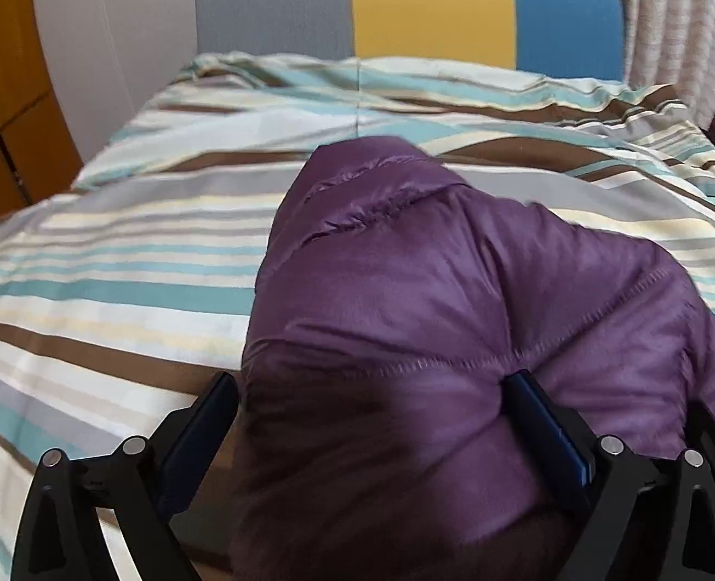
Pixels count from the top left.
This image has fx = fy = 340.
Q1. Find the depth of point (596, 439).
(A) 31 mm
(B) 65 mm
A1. (B) 65 mm

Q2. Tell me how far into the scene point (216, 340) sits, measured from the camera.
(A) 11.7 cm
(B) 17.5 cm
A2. (B) 17.5 cm

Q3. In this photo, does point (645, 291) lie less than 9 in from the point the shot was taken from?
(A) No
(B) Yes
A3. (B) Yes

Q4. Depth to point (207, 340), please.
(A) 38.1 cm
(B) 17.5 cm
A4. (B) 17.5 cm

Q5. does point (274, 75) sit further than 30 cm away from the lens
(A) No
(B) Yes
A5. (B) Yes

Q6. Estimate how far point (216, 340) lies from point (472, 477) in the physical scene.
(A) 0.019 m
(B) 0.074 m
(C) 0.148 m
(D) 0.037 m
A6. (C) 0.148 m

